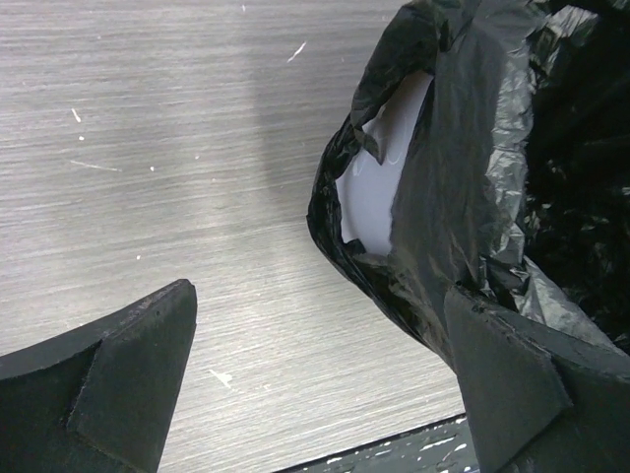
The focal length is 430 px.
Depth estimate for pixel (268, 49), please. 36.8 cm.
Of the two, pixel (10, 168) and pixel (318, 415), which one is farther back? Pixel (318, 415).
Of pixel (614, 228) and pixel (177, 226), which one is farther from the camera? Pixel (177, 226).
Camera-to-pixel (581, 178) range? 30.5 cm.
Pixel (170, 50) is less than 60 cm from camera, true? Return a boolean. True
